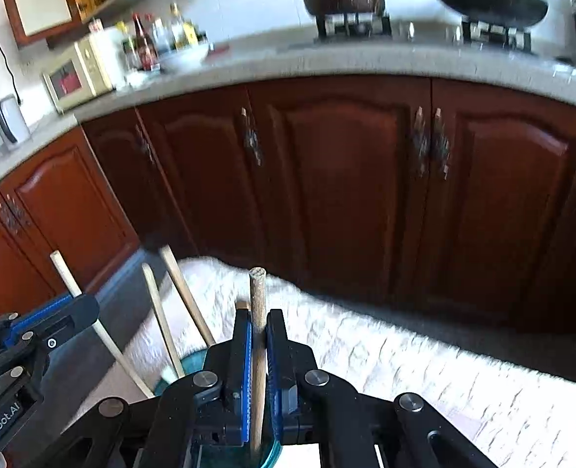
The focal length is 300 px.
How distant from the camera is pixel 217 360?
90 mm

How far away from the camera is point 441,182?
0.580m

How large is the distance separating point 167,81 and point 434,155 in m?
0.652

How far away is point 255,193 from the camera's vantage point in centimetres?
82.8

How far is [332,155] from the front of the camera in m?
0.660

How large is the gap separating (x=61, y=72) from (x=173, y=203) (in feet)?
3.057

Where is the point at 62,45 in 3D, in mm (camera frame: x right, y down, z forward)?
(-1210, -1083, 1087)

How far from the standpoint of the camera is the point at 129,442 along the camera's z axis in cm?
5.5

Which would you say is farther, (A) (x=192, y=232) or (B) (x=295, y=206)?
(A) (x=192, y=232)

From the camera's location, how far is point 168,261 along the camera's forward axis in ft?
0.624

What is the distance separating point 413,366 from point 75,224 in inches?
48.29

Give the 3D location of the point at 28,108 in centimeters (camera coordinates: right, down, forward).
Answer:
(-131.7, -68.3, 103.5)

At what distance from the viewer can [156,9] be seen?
1040mm

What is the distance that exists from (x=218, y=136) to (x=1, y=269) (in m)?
0.910

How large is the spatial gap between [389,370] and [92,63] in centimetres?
140.8

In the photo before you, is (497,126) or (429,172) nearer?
(497,126)

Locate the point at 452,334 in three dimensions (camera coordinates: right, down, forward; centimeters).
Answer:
(51.2, 29.8, 79.4)

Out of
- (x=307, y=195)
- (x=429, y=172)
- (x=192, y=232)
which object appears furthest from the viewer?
(x=192, y=232)

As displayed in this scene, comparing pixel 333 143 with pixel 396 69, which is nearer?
pixel 396 69

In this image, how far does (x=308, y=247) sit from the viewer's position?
2.895 feet

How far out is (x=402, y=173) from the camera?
2.014 ft

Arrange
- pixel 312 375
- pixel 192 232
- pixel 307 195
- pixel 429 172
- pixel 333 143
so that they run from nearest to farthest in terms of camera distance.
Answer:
1. pixel 312 375
2. pixel 429 172
3. pixel 333 143
4. pixel 307 195
5. pixel 192 232

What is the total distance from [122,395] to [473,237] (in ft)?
2.468
